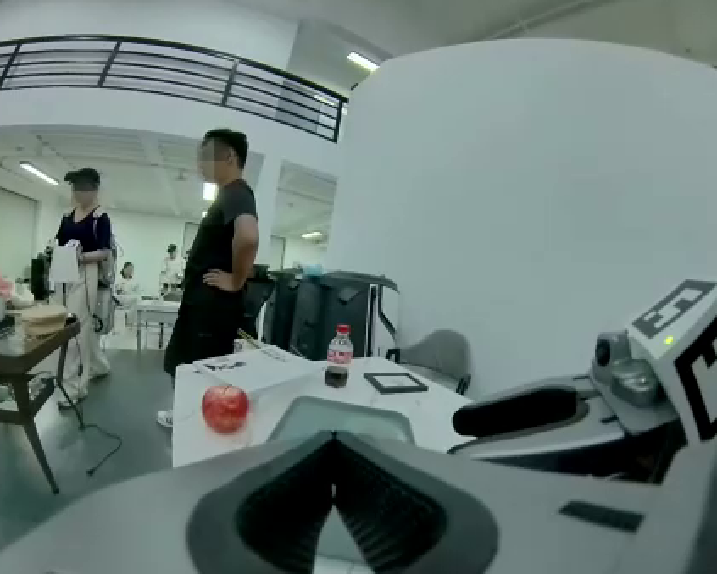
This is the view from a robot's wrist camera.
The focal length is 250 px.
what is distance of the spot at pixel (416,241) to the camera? The spot at pixel (416,241) has a depth from the camera of 6.4 ft.
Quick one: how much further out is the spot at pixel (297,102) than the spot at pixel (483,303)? The camera's distance to the spot at pixel (297,102) is greater than its distance to the spot at pixel (483,303) by 4.6 ft.
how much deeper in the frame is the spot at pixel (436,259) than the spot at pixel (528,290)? Along the viewing axis, the spot at pixel (436,259) lies beyond the spot at pixel (528,290) by 1.7 ft.
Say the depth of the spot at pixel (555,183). From the viewpoint of this photo, the spot at pixel (555,183) is 3.9 ft away.
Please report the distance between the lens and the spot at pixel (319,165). Measured from the camera, the spot at pixel (319,165) is 9.8 ft away.
